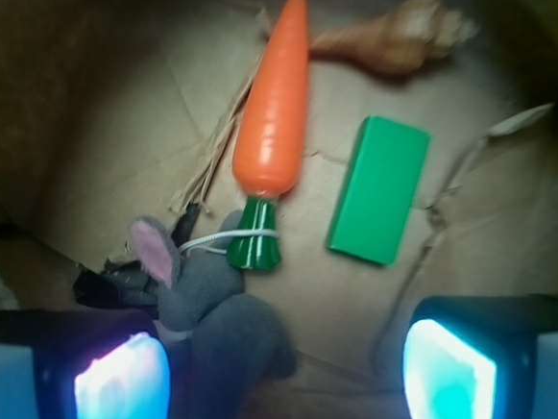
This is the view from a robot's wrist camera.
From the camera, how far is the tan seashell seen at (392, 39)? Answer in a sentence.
The range from the camera to the tan seashell seen at (392, 39) is 13.9 centimeters.
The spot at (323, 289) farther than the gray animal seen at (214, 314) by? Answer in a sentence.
The front-to-back separation from the gray animal seen at (214, 314) back to the spot at (323, 289) is 3.3 centimeters.
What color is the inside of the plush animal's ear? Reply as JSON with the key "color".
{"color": "pink"}
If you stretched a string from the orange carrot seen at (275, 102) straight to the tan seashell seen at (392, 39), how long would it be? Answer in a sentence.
The 3D distance between the orange carrot seen at (275, 102) and the tan seashell seen at (392, 39) comes to 6.0 centimeters.
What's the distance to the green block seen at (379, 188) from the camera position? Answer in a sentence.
Seen from the camera, the green block seen at (379, 188) lies at a depth of 13.9 centimeters.
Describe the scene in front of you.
You are looking down at a brown, cardboard-like surface with a few small items scattered on it, including a toy carrot, a rectangular block, a seashell and a gray plush animal. Some dry, twig-like strands lie among them. Your two gripper fingers, glowing with bluish light, show at the bottom corners.
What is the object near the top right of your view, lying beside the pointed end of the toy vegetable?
It is a spiral seashell.
